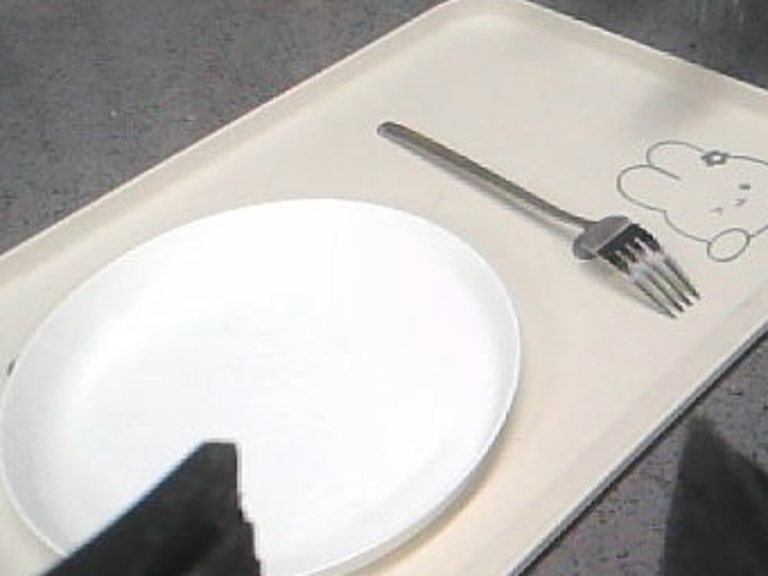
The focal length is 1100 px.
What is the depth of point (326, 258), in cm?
45.9
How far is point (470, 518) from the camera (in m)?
0.359
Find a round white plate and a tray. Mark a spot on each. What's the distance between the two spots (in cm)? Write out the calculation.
Round white plate: pixel (326, 335), depth ≈ 42.6 cm
Tray: pixel (608, 125), depth ≈ 51.1 cm
Gap in the image plane ≈ 15.0 cm
Depth gap = 51.1 - 42.6 = 8.5 cm
Total distance = √(gap in the image plane² + depth gap²) = √(15.0² + 8.5²) = 17.2 cm
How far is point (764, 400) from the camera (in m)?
0.383
